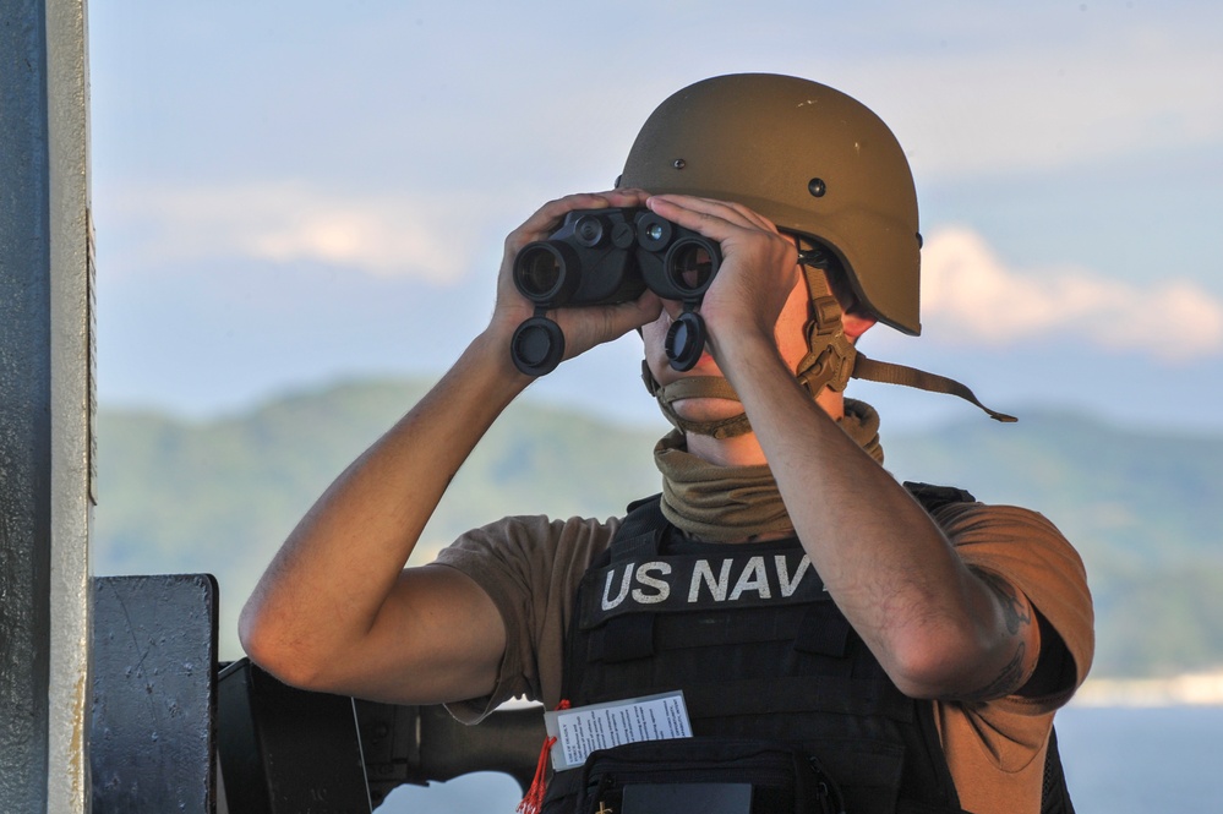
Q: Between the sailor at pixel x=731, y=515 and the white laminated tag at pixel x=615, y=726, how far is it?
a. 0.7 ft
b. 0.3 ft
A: a
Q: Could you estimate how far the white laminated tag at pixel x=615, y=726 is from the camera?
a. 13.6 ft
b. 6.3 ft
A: b
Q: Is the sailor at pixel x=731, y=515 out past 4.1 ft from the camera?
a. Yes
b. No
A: a
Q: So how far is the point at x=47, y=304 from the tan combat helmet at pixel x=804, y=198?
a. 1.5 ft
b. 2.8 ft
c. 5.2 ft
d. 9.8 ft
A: b
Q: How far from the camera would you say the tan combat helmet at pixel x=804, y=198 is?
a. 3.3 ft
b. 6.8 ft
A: b
